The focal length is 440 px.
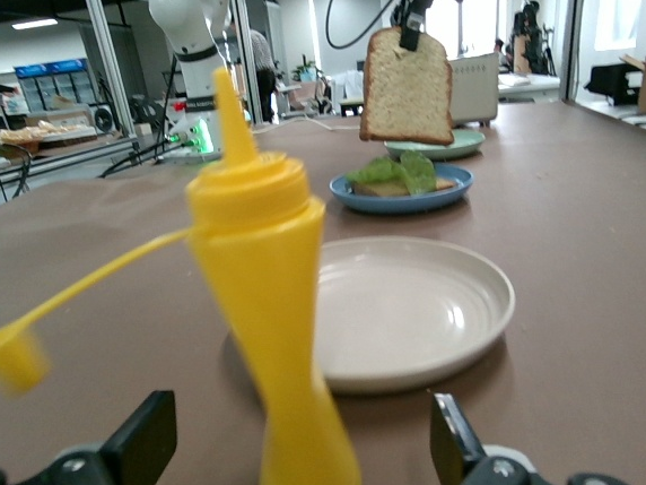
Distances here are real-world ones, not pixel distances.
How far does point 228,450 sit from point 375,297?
0.532 ft

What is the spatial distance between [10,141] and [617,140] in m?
2.026

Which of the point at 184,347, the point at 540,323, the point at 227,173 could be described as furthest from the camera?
the point at 184,347

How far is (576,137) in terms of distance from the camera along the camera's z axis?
0.885 meters

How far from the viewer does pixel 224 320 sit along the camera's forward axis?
349 millimetres

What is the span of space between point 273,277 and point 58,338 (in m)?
0.318

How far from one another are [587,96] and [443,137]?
4.094ft

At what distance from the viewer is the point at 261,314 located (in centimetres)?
11.9

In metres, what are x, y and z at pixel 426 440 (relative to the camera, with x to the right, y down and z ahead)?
(0.028, 0.053, 0.116)

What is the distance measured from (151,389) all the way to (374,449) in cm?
14.9

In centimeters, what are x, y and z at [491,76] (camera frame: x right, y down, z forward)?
(44.4, -43.7, 113.1)

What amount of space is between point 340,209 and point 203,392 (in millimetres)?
361

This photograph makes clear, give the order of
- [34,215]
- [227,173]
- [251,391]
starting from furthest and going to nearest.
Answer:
1. [34,215]
2. [251,391]
3. [227,173]

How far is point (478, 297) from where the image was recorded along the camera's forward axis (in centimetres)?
31.7

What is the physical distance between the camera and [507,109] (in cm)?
144.5

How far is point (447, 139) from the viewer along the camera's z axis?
60.0 cm

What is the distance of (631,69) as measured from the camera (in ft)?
4.137

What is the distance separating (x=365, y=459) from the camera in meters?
0.209

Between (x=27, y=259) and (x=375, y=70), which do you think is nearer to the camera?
(x=27, y=259)

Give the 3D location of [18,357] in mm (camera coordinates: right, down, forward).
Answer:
(-64, 24, 93)

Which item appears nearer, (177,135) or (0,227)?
(0,227)

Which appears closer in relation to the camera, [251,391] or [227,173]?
[227,173]

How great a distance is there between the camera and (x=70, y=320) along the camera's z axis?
1.236 feet
